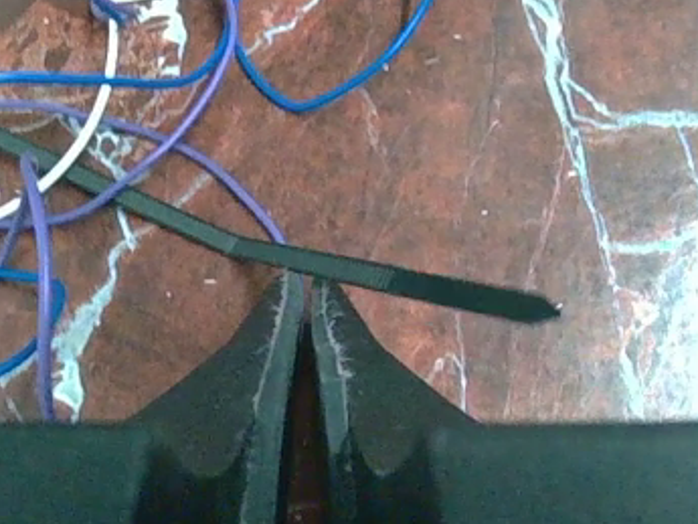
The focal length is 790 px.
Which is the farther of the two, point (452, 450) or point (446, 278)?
point (446, 278)

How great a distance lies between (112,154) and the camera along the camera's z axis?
0.576 ft

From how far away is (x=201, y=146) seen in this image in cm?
17.5

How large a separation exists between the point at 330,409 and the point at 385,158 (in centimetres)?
9.1

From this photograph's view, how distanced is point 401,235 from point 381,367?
65mm

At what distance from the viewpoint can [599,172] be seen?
16.6 cm

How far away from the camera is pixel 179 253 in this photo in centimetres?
16.5

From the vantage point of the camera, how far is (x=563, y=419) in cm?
14.7

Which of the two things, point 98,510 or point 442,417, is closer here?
point 98,510

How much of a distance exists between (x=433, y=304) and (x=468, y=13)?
0.239 feet

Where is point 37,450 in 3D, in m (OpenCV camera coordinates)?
(-0.013, 0.008, 0.034)

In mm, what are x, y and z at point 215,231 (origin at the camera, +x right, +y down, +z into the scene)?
(-28, -7, 165)

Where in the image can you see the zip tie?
(142,199)

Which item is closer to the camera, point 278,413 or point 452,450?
point 452,450

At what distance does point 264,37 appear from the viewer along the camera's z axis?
18.5 cm

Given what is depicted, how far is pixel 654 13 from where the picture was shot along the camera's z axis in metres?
0.18

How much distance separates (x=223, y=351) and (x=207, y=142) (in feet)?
0.26

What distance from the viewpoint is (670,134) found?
0.551ft
